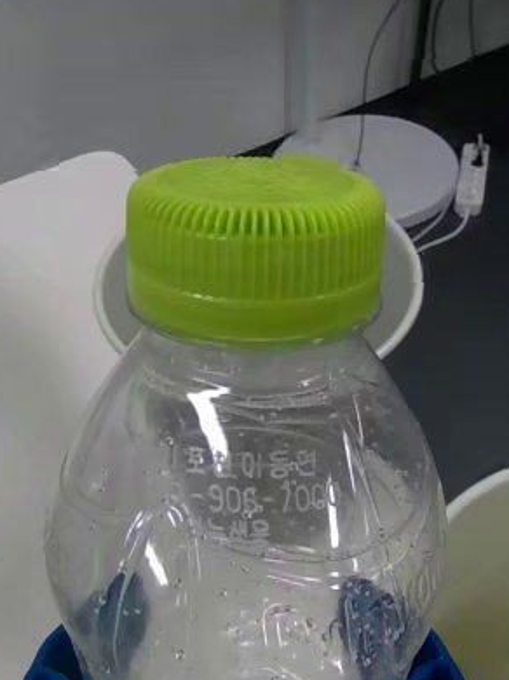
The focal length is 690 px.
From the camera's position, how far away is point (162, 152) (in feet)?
6.834

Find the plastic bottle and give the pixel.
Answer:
(257, 569)

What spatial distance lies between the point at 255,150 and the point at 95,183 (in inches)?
55.78

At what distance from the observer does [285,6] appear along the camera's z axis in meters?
2.015

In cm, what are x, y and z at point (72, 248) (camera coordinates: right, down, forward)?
(-22.0, -10.9, 83.9)

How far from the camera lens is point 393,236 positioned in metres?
0.464

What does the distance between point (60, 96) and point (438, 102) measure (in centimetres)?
133.7

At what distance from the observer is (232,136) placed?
219.3 cm

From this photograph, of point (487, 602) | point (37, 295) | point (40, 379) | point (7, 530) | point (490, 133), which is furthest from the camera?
point (490, 133)

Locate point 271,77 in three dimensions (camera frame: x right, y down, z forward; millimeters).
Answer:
(50, -788, 2140)

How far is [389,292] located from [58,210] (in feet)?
1.836

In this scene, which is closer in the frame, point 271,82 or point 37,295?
point 37,295

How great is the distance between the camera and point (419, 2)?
7.538ft

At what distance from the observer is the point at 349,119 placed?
2.370m

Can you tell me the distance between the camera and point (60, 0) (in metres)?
1.657

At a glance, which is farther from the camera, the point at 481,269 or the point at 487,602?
the point at 481,269

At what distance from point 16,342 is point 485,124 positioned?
80.15 inches

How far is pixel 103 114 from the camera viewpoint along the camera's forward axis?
74.66 inches
